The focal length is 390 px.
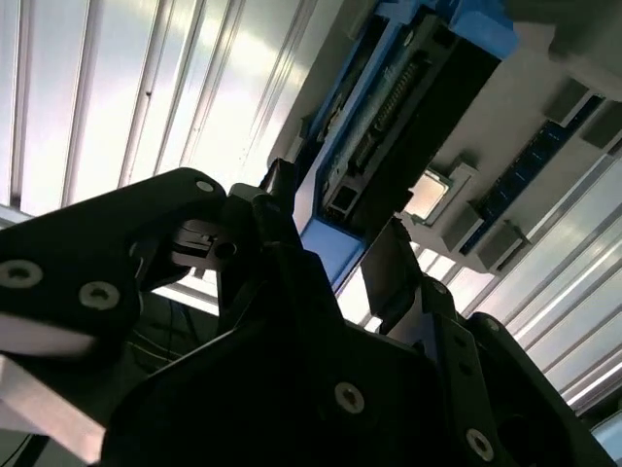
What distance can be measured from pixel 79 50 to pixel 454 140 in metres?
0.259

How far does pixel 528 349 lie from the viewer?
0.382 metres

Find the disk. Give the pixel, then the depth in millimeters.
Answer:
[399, 127], 116 millimeters

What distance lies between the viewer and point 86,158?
0.292m

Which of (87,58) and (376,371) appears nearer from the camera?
(376,371)

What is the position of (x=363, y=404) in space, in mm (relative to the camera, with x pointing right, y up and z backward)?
(9, -29, -64)

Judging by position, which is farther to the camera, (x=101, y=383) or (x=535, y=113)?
(x=535, y=113)

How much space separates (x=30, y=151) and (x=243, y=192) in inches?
10.33

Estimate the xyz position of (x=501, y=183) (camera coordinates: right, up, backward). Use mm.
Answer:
(139, 35, -277)

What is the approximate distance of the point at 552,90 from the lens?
0.810 ft

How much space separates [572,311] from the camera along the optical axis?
0.354m

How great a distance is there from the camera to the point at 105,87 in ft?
0.866

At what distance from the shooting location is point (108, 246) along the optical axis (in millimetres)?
74

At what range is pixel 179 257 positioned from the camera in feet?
0.324

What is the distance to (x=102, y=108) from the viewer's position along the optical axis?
0.272 meters

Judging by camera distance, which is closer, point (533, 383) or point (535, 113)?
point (533, 383)

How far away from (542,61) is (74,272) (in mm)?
278

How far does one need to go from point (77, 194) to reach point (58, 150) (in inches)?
1.46
